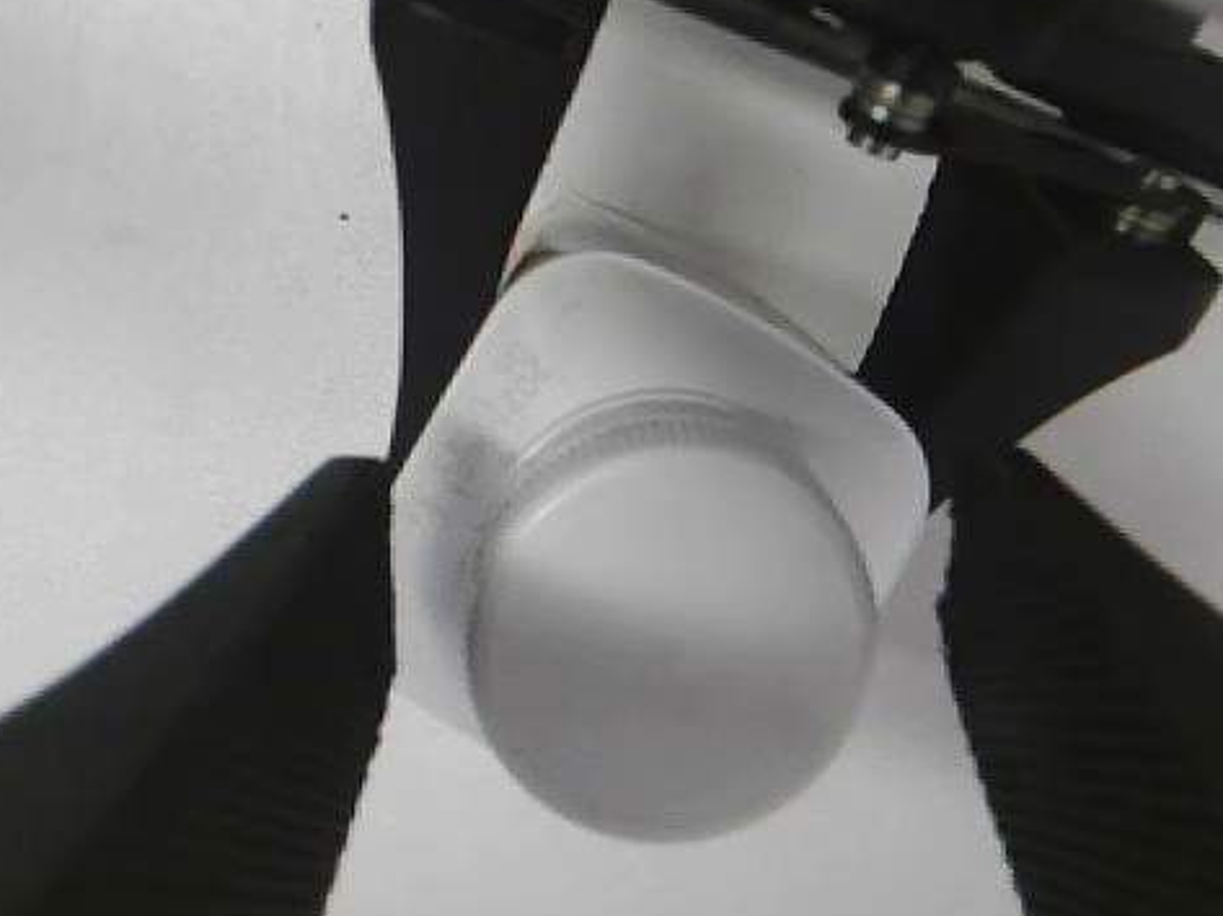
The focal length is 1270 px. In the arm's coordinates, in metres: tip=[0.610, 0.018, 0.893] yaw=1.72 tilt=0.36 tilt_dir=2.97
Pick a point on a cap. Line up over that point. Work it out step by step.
Cap: pixel (673, 617)
Where the gripper would land: (677, 553)
Offset right in the picture ≈ -0.002 m
Offset up in the picture ≈ -0.001 m
Picture right, in the arm's axes = (cos(yaw), sin(yaw)) = (cos(1.72), sin(1.72)) = (-0.149, 0.989)
Picture up, in the arm's axes = (-sin(yaw), cos(yaw)) = (-0.989, -0.149)
Move = offset right · picture right + offset up · picture up = -0.002 · (-0.149, 0.989) + (-0.001) · (-0.989, -0.149) = (0.001, -0.002) m
New position = tip + move = (0.610, 0.018) + (0.001, -0.002) = (0.611, 0.016) m
Length of the move = √(0.001² + (-0.002)²) = 0.002 m
Lined up before the move (within 0.02 m)? 0.002 < 0.02, so yes
